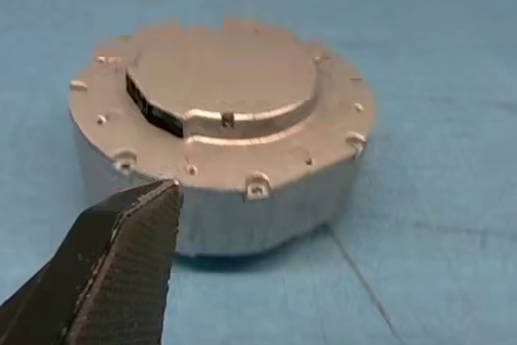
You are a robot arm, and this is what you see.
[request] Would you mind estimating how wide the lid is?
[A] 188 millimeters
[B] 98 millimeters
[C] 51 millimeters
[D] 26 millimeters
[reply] [B] 98 millimeters
